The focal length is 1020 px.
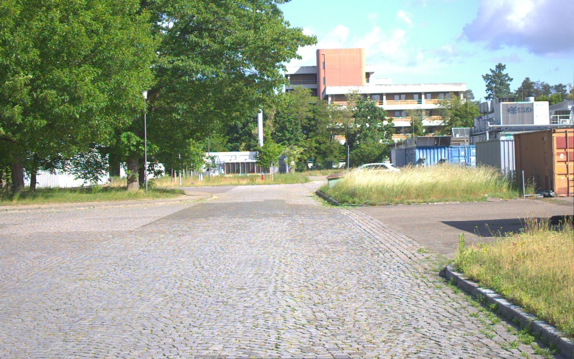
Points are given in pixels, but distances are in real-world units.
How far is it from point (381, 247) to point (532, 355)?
1111 cm

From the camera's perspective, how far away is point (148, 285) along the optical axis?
13166 mm

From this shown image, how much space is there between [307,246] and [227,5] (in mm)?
33792

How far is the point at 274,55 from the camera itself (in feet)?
175

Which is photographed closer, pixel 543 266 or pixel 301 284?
pixel 543 266

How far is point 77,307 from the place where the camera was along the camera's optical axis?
11400 millimetres

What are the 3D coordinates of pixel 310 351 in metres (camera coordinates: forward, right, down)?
(8.44, 0.21, 1.44)

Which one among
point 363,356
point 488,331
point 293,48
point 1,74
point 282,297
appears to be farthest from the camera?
point 293,48

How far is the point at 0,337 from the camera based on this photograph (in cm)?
943

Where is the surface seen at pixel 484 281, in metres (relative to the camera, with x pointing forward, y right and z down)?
(12.57, 2.45, 1.29)

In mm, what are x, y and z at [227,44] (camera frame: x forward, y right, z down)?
(53218, -2972, -6775)

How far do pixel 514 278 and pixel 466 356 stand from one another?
3877 mm

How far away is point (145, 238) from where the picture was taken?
22.0 meters

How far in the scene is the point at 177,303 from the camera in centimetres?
1154

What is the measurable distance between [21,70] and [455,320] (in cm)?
3072

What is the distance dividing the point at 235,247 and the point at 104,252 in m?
2.41

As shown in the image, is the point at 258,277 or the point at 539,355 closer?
the point at 539,355

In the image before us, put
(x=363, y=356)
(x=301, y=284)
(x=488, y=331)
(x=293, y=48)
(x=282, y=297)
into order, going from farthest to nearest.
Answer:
(x=293, y=48) → (x=301, y=284) → (x=282, y=297) → (x=488, y=331) → (x=363, y=356)

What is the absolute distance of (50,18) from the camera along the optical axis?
39.6 m

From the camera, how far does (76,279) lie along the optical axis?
47.0ft

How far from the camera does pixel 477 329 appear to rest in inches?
389

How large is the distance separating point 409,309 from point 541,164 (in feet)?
104

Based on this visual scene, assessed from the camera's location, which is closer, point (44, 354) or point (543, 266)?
point (44, 354)
